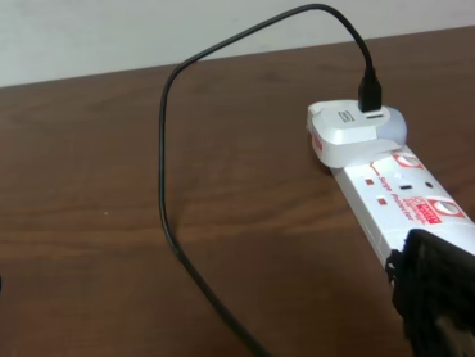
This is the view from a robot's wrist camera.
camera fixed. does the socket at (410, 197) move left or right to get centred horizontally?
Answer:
left
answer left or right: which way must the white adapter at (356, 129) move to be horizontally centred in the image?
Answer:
left
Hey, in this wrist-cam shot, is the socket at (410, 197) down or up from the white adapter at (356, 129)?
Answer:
down
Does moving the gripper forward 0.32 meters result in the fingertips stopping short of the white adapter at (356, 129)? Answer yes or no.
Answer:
no
